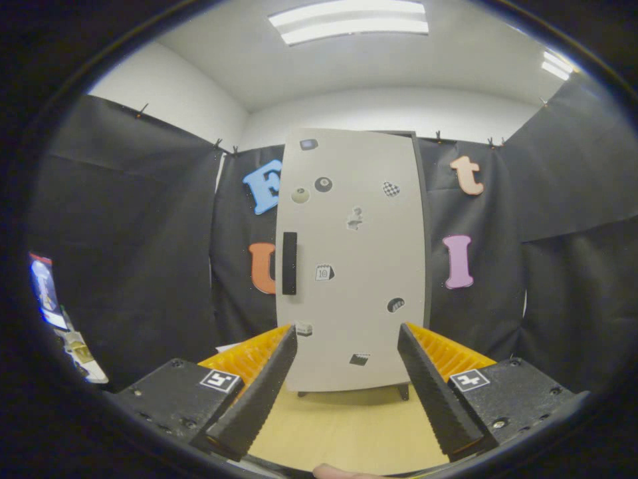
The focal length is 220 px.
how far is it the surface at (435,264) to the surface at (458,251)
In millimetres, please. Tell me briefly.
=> Taking depth into account, the surface at (435,264) and the surface at (458,251) are 157 mm apart.
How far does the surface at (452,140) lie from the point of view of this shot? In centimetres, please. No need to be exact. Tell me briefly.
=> The camera is separated from the surface at (452,140) by 110 cm.
